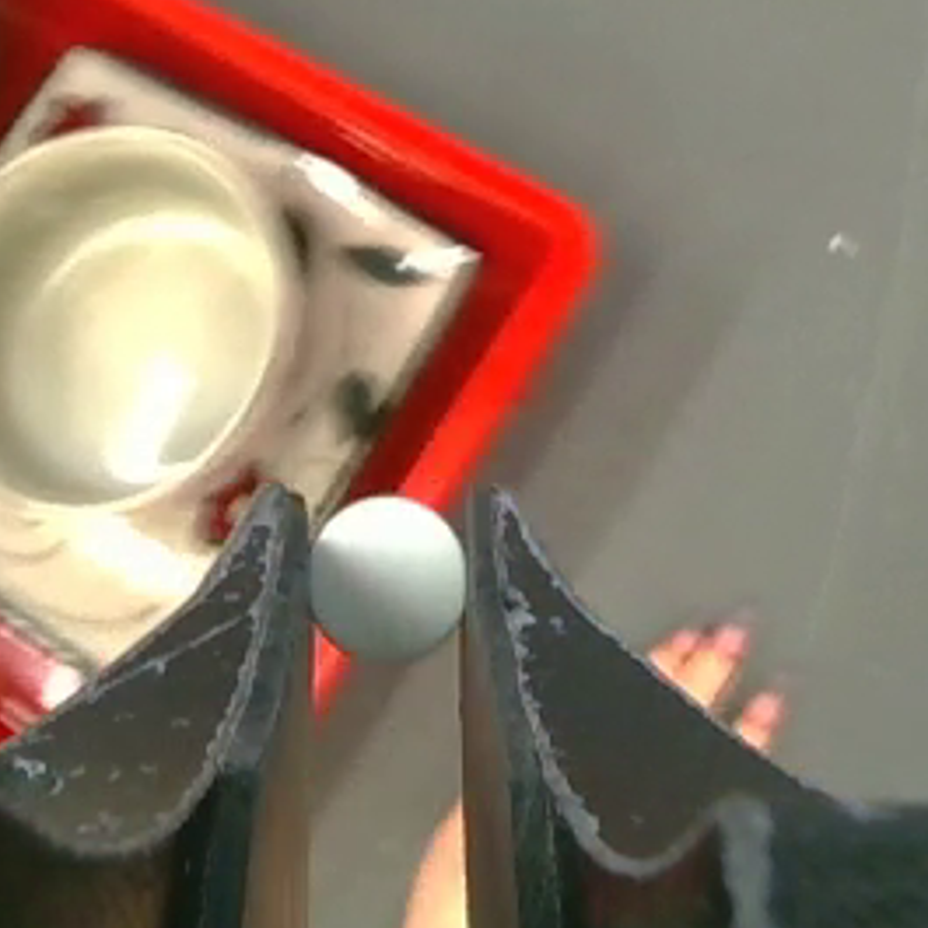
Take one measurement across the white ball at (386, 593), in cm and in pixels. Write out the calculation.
Physical size ≈ 1.6 cm
Endpoints: (386, 499), (386, 660)
Apparent size = 660 − 499 = 161 px
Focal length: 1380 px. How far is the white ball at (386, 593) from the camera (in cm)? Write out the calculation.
Depth = focal length × physical size / apparent size = 1380 × 1.6 / 161 = 13.7 cm
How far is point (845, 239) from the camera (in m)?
0.523
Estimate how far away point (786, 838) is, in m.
0.034
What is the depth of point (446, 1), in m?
0.590
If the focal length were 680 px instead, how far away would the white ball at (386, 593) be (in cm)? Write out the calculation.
Depth = focal length × physical size / apparent size = 680 × 1.6 / 161 = 6.8 cm
